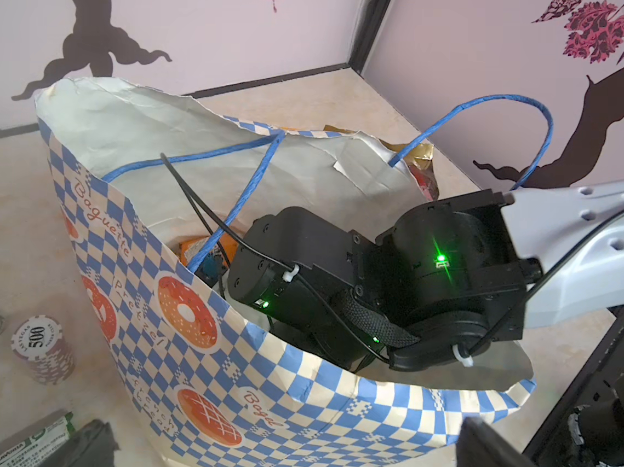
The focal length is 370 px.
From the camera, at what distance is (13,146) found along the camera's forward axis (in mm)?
495

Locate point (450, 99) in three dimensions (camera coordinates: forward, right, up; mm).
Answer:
(824, 295, 272)

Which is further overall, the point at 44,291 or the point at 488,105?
the point at 488,105

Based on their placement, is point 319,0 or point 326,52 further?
point 326,52

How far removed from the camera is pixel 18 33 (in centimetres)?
47.2

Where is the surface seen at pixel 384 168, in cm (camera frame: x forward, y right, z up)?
(33.8, 6.4, 5.5)

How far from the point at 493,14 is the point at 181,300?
0.784 meters

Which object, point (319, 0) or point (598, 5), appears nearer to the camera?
point (598, 5)

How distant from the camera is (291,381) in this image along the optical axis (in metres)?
0.152

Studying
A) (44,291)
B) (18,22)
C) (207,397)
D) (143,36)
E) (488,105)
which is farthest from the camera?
(488,105)

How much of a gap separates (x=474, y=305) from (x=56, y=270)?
1.461ft

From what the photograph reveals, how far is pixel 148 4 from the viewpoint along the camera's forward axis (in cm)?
56.2

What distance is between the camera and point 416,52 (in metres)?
0.846

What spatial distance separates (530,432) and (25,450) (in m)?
0.555

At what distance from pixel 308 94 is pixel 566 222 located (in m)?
0.655

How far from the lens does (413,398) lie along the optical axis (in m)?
0.175

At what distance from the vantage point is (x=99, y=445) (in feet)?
0.277

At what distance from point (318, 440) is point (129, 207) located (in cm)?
14.1

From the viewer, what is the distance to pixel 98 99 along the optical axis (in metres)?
0.236

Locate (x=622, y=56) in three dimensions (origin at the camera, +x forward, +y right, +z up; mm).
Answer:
(602, 469, 252)

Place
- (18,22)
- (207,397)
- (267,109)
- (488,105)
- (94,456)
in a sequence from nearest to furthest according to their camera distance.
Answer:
1. (94,456)
2. (207,397)
3. (18,22)
4. (267,109)
5. (488,105)

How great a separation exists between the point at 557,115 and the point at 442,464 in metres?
0.584

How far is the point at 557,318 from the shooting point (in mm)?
221
